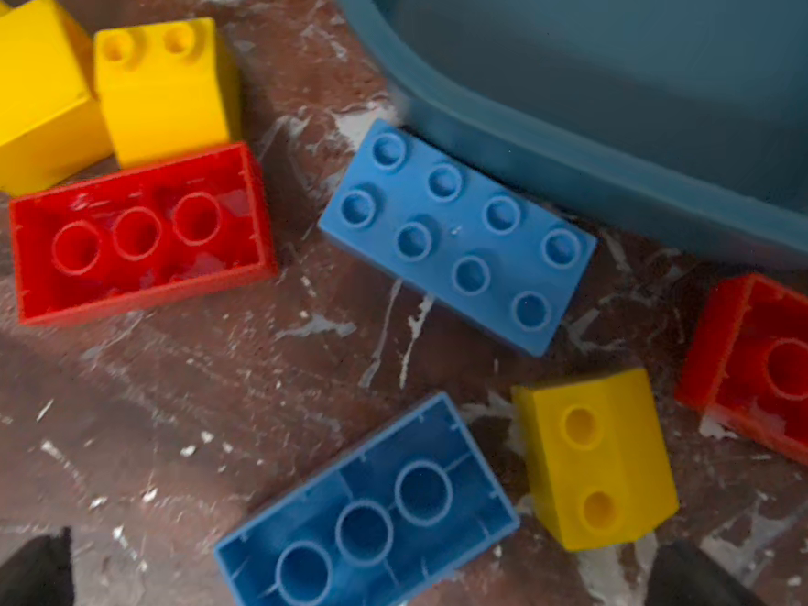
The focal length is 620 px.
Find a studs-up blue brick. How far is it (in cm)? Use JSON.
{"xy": [453, 235], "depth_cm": 15.7}
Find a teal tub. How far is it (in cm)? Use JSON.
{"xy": [637, 193], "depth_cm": 11.0}
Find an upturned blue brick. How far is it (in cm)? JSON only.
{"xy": [366, 542], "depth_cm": 14.5}
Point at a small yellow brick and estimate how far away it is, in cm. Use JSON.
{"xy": [600, 459], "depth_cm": 13.6}
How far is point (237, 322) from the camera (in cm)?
17.5
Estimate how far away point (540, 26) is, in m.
0.182
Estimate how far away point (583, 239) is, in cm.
15.5
